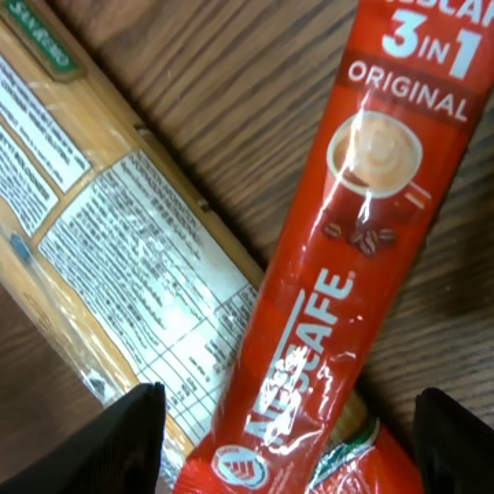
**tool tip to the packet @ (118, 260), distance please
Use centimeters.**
approx 6.2 cm

